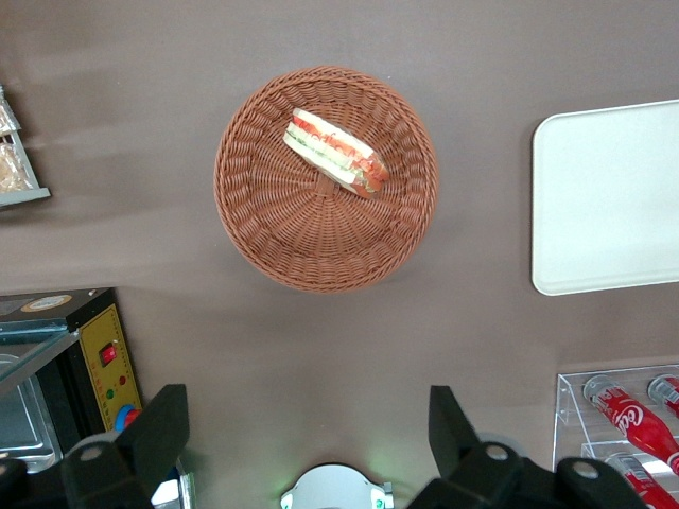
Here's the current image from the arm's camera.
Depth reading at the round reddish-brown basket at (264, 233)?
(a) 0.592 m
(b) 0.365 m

(a)

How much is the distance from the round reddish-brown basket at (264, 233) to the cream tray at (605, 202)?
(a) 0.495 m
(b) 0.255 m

(a)

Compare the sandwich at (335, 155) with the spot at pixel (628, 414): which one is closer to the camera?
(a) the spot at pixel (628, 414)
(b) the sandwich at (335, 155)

(b)

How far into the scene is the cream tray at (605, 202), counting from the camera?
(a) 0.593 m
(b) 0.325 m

(a)

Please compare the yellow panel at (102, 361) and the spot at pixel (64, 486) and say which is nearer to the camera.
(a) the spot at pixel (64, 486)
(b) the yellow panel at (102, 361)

(a)

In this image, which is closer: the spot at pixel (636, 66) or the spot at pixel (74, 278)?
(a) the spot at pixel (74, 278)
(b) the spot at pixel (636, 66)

(b)

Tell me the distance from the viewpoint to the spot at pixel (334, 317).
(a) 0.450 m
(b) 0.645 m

(b)

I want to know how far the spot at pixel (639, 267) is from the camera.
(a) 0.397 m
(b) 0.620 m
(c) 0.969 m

(b)

